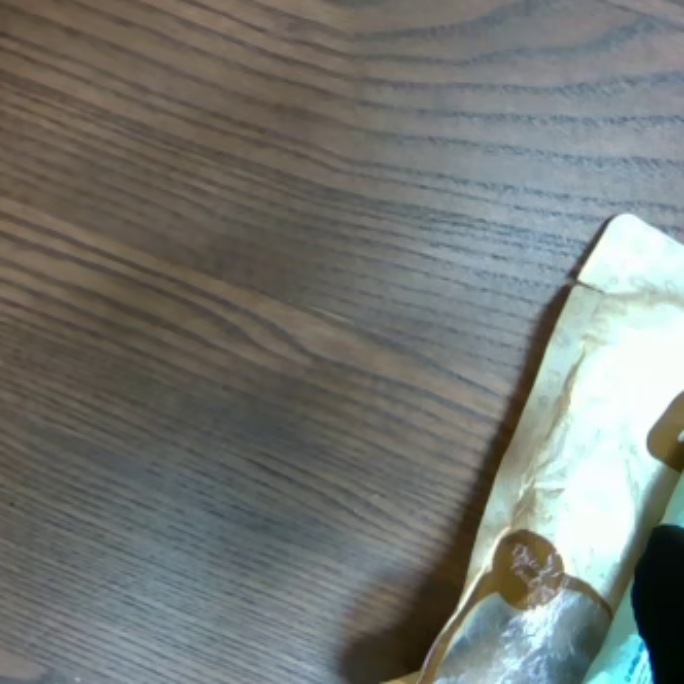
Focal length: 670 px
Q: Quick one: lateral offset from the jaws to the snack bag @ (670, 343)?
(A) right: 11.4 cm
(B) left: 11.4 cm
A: A
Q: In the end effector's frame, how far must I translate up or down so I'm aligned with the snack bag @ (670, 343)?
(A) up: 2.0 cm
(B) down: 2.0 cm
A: B
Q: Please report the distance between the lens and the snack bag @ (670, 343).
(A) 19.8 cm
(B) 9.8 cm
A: A
